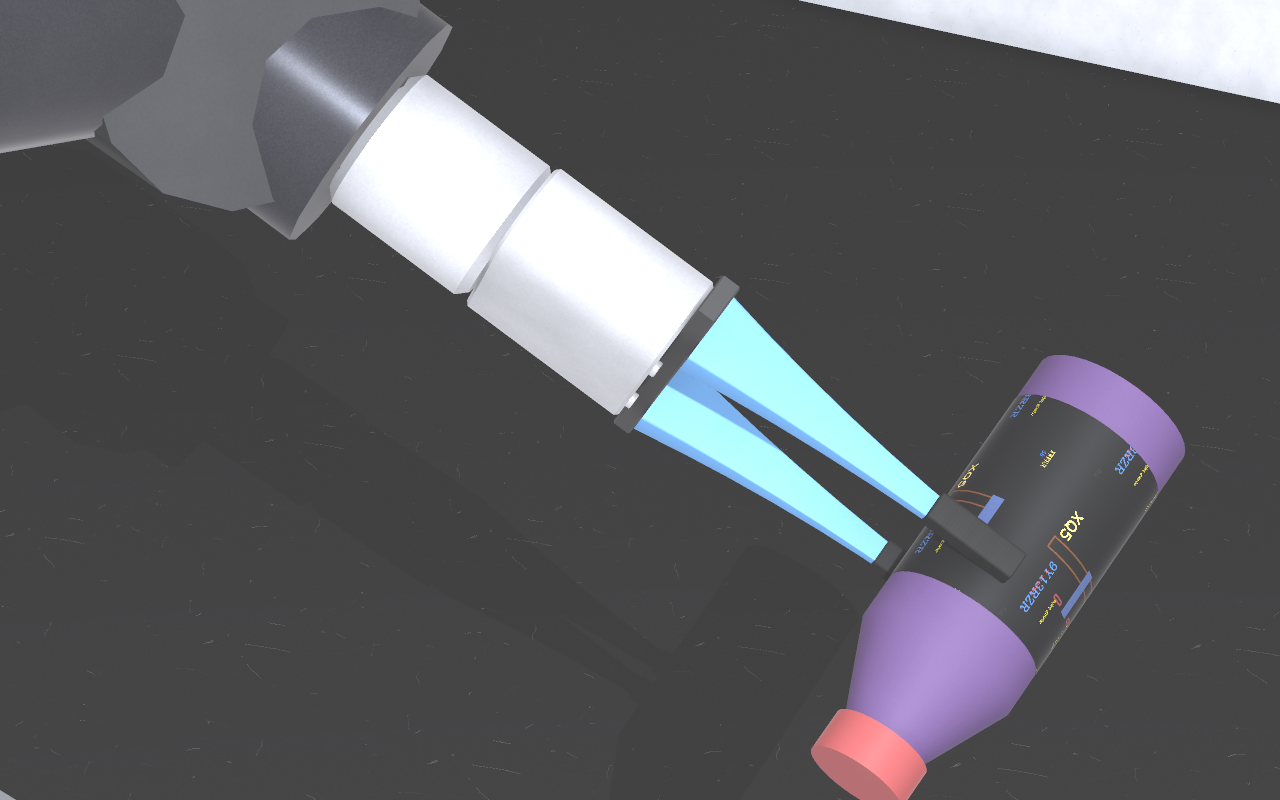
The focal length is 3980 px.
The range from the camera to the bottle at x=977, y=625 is 3.6 feet.
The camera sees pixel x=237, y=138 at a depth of 3.6 feet.
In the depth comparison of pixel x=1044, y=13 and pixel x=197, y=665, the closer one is pixel x=197, y=665.
